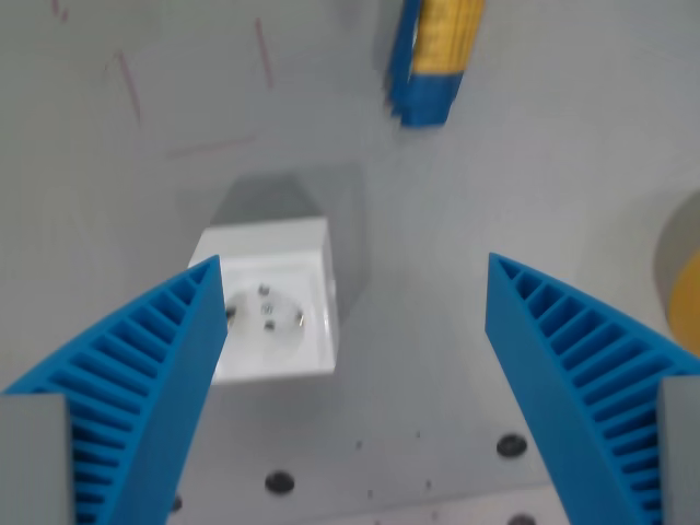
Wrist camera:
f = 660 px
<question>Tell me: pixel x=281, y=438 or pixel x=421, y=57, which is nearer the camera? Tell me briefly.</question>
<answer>Comparing pixel x=281, y=438 with pixel x=421, y=57, the nearer to the camera is pixel x=421, y=57.</answer>
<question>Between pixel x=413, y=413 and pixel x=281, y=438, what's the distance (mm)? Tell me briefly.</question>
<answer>The real-world distance between pixel x=413, y=413 and pixel x=281, y=438 is approximately 79mm.</answer>
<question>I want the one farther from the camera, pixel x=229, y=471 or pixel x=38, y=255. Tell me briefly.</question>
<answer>Between pixel x=229, y=471 and pixel x=38, y=255, the greater distance from the camera belongs to pixel x=229, y=471.</answer>
